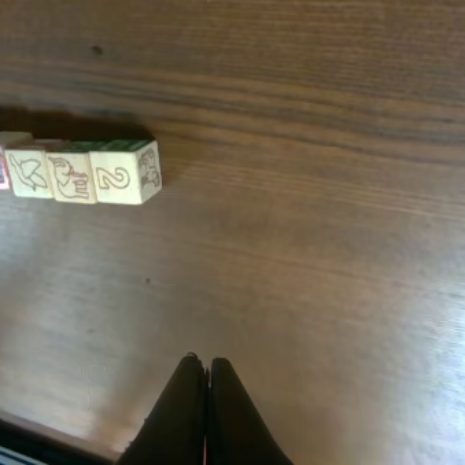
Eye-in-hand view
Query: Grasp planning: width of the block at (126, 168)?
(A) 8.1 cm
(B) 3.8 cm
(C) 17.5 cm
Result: B
